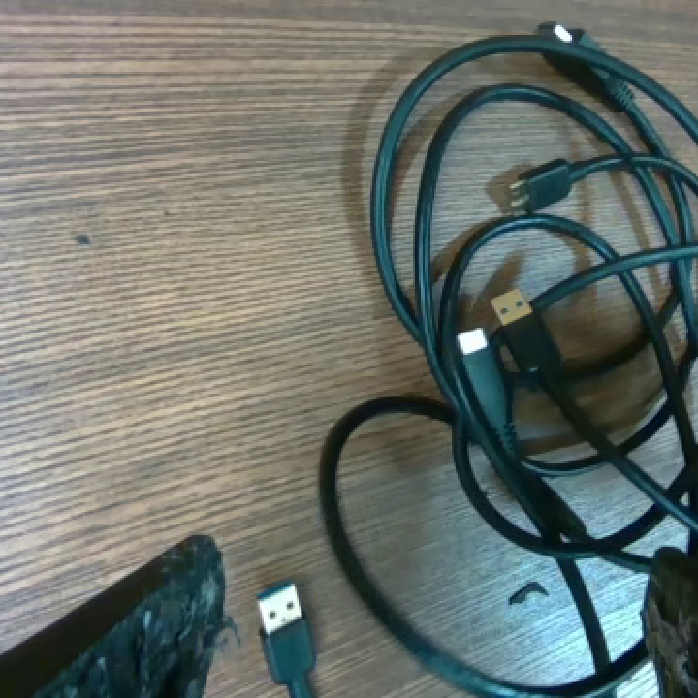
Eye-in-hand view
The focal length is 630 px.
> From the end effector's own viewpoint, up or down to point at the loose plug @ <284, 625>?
Down.
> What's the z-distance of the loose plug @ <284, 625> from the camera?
About 8.0 inches.
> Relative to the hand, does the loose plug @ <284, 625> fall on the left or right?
Left.
